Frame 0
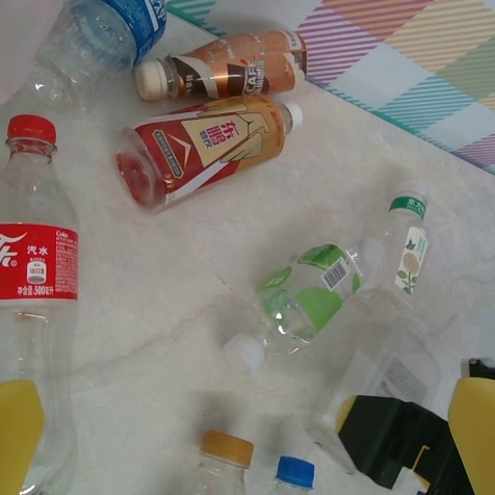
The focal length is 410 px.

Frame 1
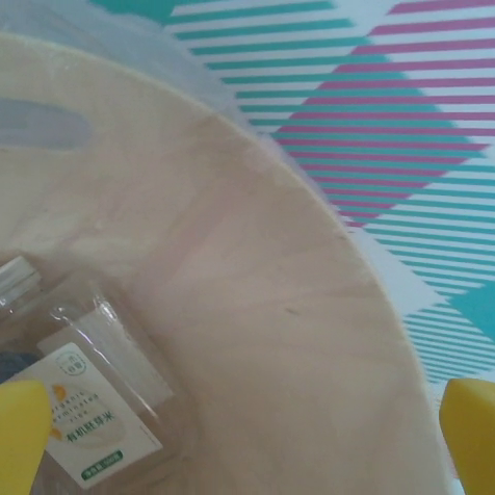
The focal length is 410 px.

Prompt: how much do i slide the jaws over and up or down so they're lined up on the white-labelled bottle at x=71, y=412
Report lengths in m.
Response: 0.101 left, then 0.120 down

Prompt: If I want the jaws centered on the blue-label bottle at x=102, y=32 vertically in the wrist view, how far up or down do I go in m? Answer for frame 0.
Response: 0.084 up

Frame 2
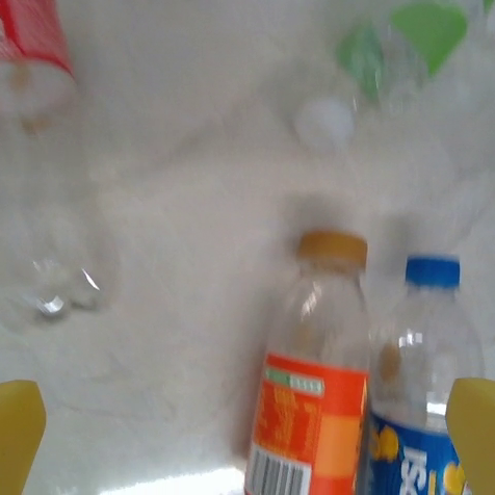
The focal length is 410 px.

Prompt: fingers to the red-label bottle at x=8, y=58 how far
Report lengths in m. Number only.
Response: 0.177

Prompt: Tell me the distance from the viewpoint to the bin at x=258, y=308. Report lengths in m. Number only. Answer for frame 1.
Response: 0.228

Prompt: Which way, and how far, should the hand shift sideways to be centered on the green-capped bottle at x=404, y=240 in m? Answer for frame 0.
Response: 0.170 right

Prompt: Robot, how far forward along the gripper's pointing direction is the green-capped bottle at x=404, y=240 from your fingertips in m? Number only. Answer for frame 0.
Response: 0.317

